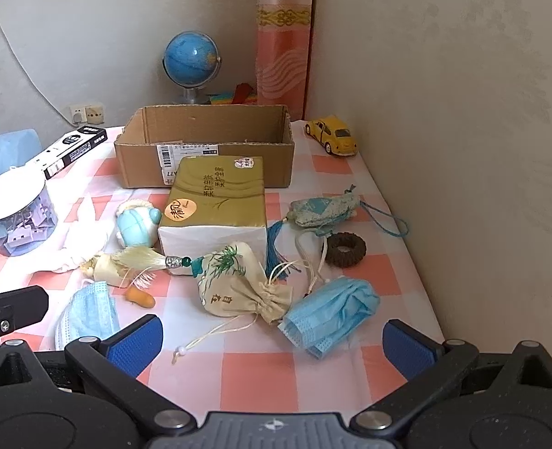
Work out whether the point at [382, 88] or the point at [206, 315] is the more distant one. the point at [382, 88]
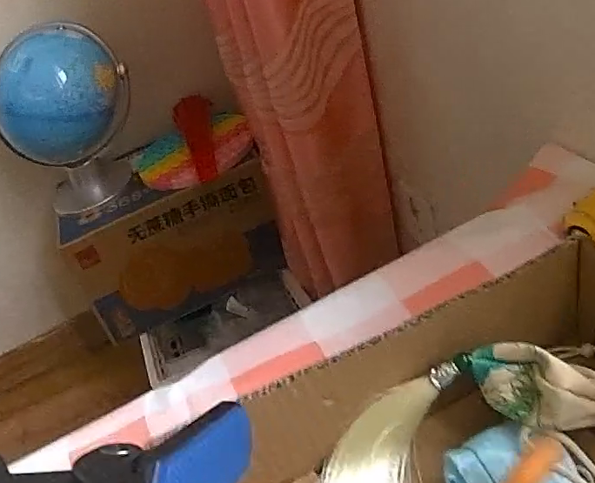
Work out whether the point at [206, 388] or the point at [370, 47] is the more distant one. the point at [370, 47]
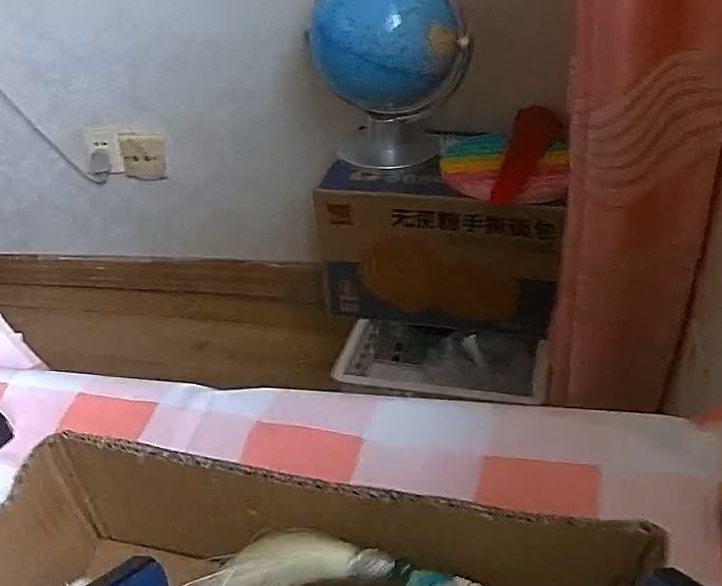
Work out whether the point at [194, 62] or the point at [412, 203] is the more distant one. the point at [194, 62]
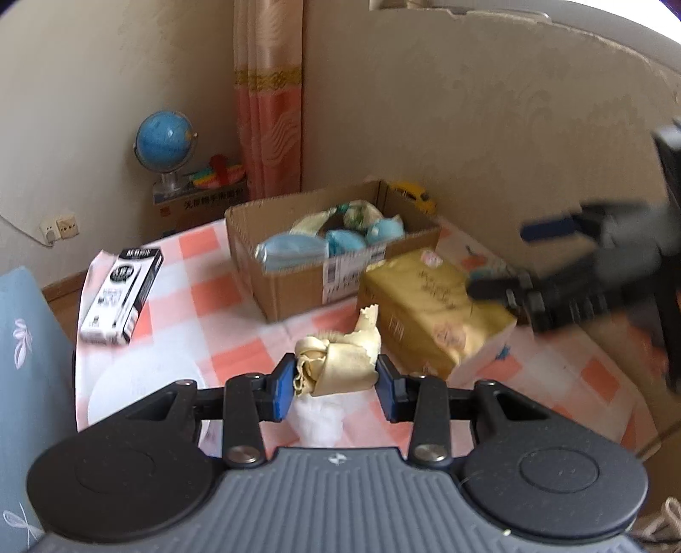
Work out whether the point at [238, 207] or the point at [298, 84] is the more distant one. the point at [298, 84]
